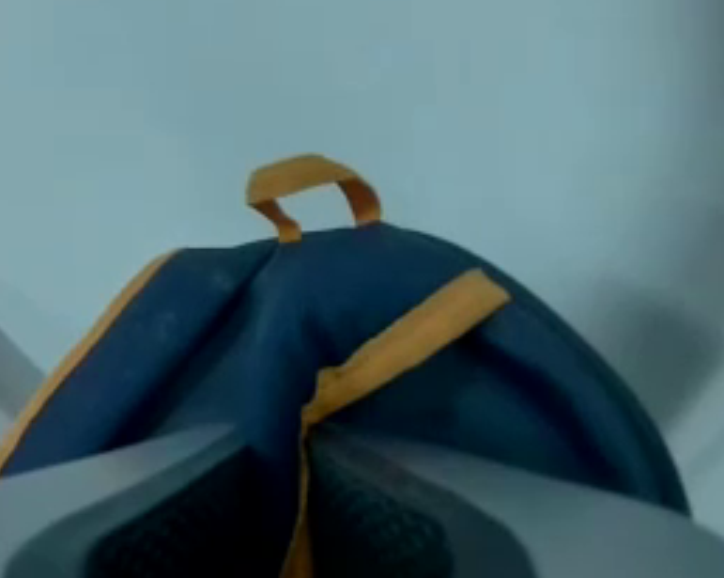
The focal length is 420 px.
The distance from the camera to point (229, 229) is 24.8 cm.
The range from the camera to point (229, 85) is 19.4 cm.
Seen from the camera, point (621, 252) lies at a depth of 21.7 cm.
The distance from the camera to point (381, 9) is 16.4 cm.
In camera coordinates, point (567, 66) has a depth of 16.8 cm.
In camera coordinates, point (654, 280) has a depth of 22.3 cm.
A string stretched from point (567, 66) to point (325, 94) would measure 11.3 cm.
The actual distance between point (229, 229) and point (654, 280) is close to 24.7 cm.
